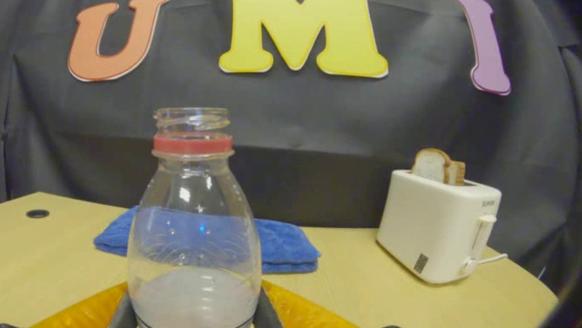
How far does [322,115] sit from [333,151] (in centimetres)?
7.9

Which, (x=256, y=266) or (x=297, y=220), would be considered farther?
(x=297, y=220)

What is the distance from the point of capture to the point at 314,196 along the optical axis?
21.46 inches

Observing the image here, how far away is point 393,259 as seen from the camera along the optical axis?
43.8 centimetres

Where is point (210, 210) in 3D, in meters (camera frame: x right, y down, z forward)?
(-0.029, 0.020, 0.096)

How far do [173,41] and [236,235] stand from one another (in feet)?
1.93

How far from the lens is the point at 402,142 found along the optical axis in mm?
511

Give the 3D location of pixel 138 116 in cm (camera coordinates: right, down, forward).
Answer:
(-33.2, -12.4, 52.3)

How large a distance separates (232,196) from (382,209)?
0.51m

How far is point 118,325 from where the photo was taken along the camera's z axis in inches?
2.88

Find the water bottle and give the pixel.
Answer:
(194, 251)

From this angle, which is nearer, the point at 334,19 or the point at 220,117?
the point at 220,117

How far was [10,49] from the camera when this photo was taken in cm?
49.3

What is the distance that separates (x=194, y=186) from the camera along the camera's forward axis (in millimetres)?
96

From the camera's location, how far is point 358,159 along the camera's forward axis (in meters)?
0.52

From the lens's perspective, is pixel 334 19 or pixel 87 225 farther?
pixel 334 19

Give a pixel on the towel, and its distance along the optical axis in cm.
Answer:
[286, 244], 41.5 cm

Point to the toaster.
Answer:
(438, 224)

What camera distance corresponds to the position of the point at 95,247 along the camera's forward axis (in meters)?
0.33
